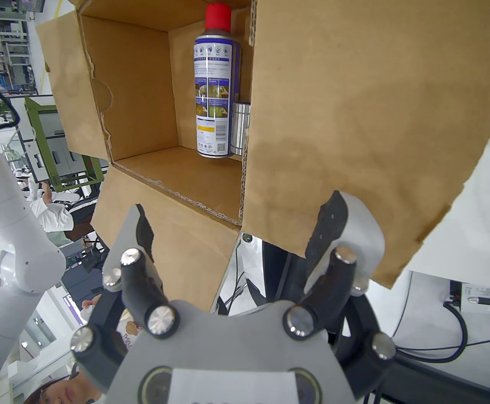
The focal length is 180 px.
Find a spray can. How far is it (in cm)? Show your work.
Location: (216, 95)
Edge pixels: (194, 81), (239, 81)
Size in the image = 239 - 194 = 45 px
Real size ≈ 6.0 cm
Distance from the camera = focal length × real size / size in the image = 180 × 6.0 / 45 = 24.0 cm
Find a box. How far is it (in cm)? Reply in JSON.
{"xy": [146, 95], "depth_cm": 34.1}
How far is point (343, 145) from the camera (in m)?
0.103
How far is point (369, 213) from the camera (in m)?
0.081
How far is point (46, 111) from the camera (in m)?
1.288
